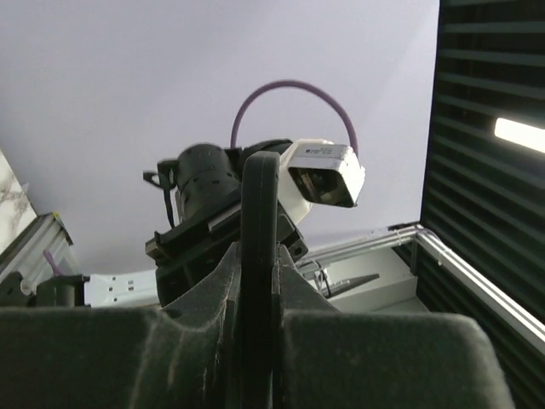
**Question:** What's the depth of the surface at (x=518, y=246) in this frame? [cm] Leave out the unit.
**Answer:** 226.0

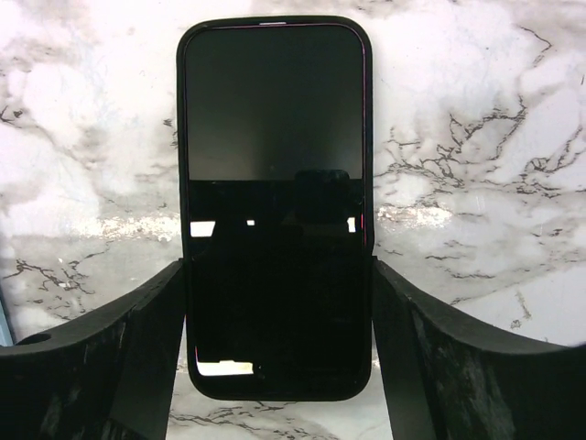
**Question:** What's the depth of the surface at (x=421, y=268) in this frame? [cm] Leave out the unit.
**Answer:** 15.2

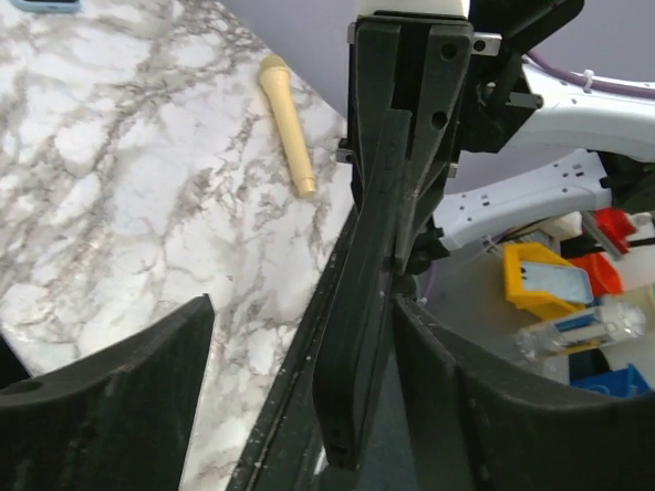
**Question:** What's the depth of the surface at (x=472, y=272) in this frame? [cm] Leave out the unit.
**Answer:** 85.2

